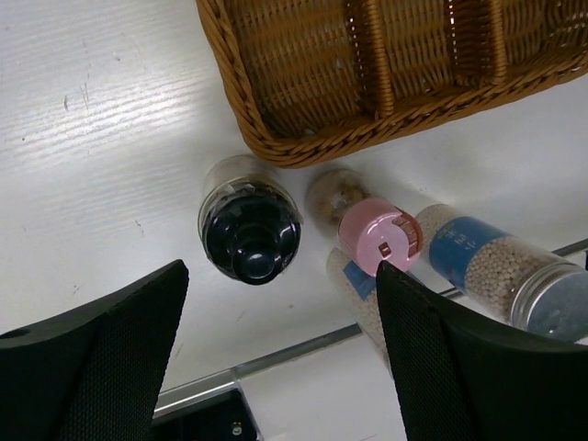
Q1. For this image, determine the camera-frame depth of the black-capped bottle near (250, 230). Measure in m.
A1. 0.191 m

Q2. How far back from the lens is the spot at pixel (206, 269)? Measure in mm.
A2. 323 mm

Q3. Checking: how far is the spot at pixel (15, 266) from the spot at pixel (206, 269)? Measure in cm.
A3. 15.0 cm

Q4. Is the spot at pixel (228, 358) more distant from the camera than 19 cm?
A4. yes

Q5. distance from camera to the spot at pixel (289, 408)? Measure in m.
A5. 0.388 m

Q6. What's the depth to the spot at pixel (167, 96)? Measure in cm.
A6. 27.2 cm

